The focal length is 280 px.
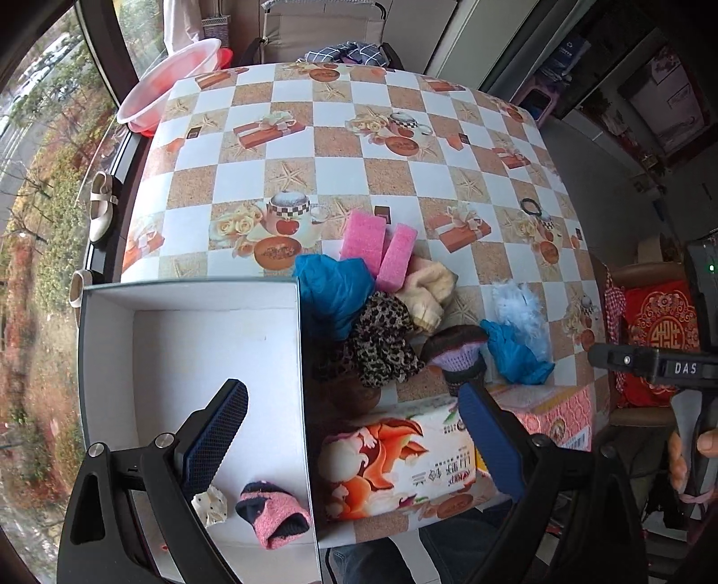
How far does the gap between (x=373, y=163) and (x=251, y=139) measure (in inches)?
6.77

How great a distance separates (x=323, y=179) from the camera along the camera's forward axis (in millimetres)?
319

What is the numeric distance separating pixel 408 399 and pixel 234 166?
354 mm

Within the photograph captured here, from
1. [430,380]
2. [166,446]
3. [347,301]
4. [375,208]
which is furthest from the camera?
[375,208]

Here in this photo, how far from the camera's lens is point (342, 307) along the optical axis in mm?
242

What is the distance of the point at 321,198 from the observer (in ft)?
1.03

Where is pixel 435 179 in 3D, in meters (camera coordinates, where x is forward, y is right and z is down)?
(0.350, 0.117, -0.180)

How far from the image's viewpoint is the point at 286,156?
0.32 metres

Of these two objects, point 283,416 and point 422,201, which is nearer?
point 283,416

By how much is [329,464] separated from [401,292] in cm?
17.3

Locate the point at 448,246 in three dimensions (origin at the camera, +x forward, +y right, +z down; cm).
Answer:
(33.1, 12.3, -7.6)

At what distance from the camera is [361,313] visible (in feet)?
0.85

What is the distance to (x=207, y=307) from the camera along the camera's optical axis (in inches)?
9.91

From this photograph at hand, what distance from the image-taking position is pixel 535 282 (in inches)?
13.77

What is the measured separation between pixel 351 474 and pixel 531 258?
0.38 metres

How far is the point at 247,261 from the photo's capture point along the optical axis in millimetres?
284

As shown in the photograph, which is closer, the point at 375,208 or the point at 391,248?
the point at 391,248

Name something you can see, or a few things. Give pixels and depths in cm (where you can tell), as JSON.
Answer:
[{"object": "red cushion", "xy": [664, 328]}, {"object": "white dotted cloth", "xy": [211, 506], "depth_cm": 19.3}, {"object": "pink-and-black sock", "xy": [274, 517], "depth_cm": 18.4}, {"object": "pink basin", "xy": [168, 83]}, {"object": "white box", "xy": [193, 342], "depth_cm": 25.3}, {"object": "long tissue carton", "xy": [404, 458], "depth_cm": 20.9}]
